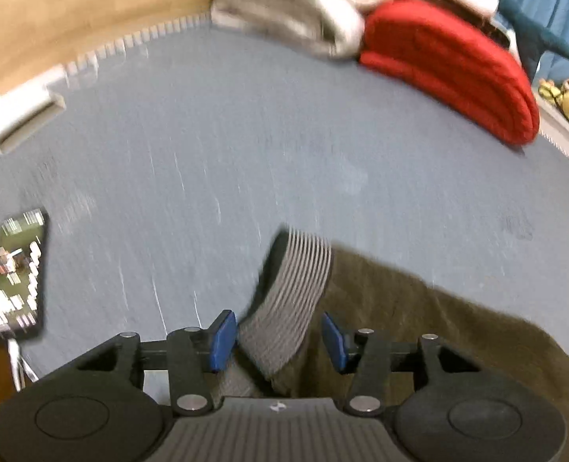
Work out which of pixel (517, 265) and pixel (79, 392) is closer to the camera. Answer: pixel (79, 392)
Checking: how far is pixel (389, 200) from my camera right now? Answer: 41 centimeters
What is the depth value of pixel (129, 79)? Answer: 55 centimeters
